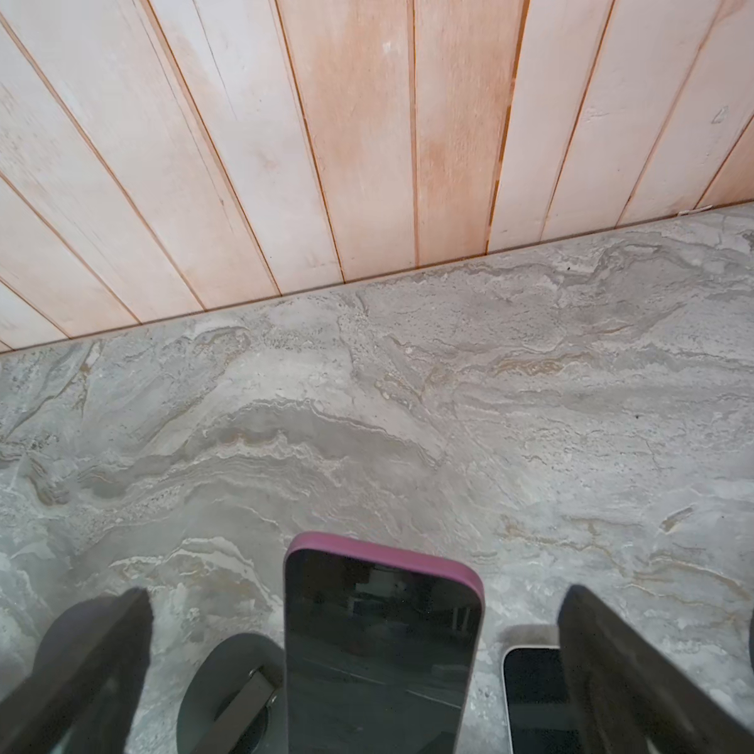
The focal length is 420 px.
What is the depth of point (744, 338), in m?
0.311
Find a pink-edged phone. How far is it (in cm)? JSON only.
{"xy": [381, 608], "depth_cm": 14.8}
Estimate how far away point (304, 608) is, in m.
0.157
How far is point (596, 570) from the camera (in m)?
0.265
